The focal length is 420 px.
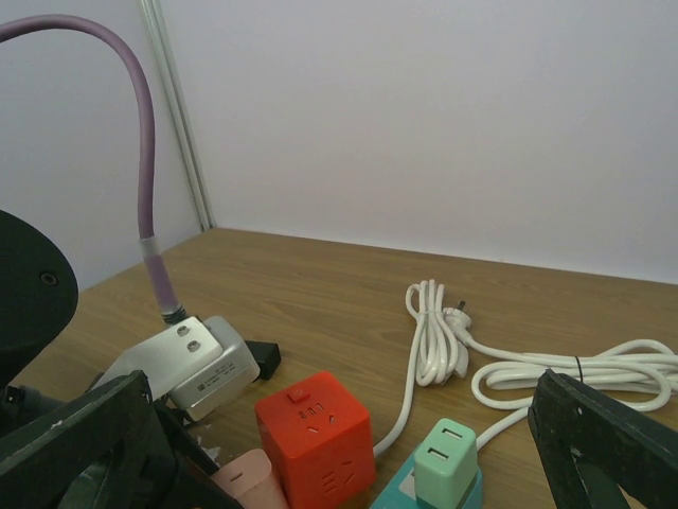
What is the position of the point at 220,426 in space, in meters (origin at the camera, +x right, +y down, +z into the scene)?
(-0.112, 0.160, 0.387)

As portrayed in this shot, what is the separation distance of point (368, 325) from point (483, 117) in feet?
1.066

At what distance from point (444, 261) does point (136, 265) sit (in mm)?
570

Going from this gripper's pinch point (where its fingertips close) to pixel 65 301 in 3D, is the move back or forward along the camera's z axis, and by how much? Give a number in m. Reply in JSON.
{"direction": "forward", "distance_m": 0.041}

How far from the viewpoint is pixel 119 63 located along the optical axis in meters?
0.764

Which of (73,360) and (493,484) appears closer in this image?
(493,484)

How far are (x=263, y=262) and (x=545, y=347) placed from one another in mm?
465

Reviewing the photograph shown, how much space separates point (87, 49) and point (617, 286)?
90.6 centimetres

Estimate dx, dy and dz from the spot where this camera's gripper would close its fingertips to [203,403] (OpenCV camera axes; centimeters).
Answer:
(-6.6, 3.7, 10.1)

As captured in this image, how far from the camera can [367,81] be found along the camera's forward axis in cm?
63.3

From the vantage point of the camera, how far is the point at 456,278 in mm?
589

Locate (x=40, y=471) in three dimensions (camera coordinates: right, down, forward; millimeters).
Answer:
(-45, 32, 62)

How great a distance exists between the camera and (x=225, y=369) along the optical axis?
0.197 meters

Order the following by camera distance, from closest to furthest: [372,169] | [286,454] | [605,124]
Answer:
[286,454] → [605,124] → [372,169]

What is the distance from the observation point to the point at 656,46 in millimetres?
444

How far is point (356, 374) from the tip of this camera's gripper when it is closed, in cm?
34.6

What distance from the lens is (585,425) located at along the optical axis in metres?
0.075

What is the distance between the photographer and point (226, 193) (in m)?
0.907

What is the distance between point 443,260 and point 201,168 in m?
0.577

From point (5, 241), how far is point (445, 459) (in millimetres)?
237

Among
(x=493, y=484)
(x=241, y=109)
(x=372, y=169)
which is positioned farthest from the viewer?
(x=241, y=109)

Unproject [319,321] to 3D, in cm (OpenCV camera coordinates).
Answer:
(-2.7, 8.3, 52.9)

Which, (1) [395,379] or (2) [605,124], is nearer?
(1) [395,379]

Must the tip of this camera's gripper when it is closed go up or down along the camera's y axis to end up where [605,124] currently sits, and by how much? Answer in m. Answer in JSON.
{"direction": "up", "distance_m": 0.192}

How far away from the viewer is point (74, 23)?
217 mm

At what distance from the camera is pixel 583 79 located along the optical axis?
0.490 meters

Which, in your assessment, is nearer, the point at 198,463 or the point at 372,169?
the point at 198,463
